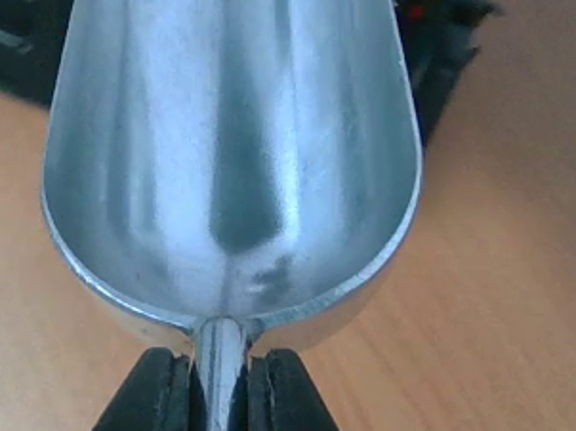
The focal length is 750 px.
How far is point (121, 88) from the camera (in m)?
0.125
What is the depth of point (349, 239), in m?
0.108
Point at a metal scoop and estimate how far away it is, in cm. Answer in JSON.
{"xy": [233, 155], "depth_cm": 12.0}
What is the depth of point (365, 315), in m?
0.269
